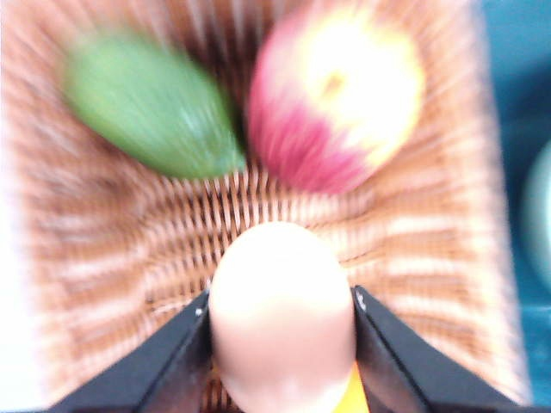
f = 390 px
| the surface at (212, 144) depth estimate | 18 cm |
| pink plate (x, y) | Can't see any pink plate |
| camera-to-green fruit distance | 17 cm |
